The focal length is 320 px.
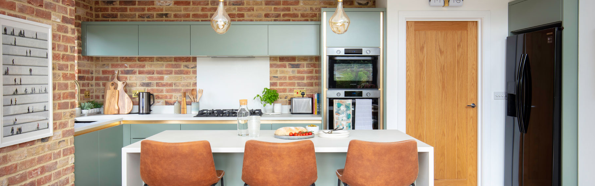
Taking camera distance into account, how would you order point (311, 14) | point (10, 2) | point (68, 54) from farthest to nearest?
point (311, 14) → point (68, 54) → point (10, 2)

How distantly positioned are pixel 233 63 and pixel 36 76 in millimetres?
2111

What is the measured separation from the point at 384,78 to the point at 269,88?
55.5 inches

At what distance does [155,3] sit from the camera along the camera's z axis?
3.87 m

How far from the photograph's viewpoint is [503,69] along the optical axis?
3.18 metres

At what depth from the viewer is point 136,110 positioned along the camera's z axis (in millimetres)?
3901

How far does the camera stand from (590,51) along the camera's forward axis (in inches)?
93.3

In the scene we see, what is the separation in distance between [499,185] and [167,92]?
384 centimetres

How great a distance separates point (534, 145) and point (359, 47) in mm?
1791

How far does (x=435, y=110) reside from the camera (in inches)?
130

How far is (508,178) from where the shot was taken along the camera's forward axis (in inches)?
124

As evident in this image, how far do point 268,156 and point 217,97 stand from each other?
2462 millimetres

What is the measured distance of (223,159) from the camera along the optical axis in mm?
2180

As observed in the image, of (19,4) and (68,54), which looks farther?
(68,54)

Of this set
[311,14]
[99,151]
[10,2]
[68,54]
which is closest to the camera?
[10,2]

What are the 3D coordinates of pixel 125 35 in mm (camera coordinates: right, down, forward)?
(-1899, -629, 3534)

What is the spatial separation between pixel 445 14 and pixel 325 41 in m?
1.23

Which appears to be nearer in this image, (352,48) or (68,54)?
(68,54)

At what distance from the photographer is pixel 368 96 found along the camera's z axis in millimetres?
3280

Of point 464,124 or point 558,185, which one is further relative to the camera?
point 464,124

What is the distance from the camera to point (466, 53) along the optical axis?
129 inches

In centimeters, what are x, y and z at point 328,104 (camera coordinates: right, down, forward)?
(32, 11, 332)

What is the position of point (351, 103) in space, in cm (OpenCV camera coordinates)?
(55, 11, 325)
